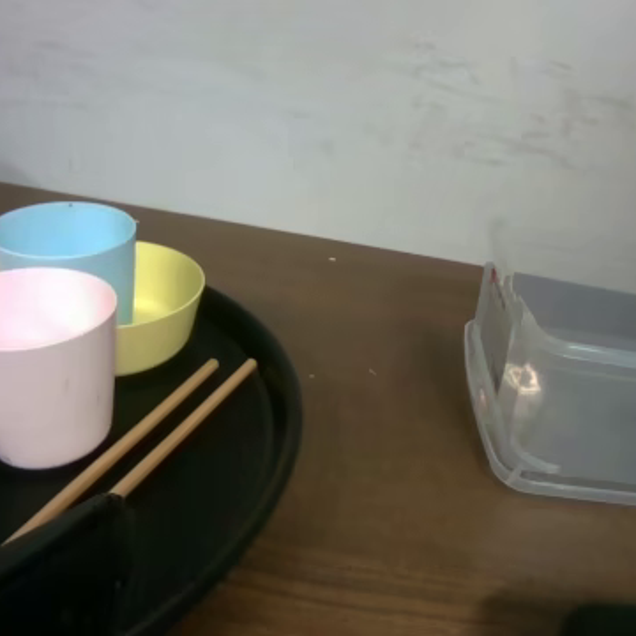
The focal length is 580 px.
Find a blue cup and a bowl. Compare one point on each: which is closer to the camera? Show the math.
Blue cup: pixel (48, 235), depth ≈ 35.3 cm
Bowl: pixel (170, 274), depth ≈ 41.3 cm
Depths: 35.3 < 41.3
Closer to the camera: blue cup
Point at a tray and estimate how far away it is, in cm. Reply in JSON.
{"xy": [202, 504], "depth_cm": 28.9}
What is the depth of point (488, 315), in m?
0.39
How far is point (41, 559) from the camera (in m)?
0.07
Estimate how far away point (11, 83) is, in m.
0.55
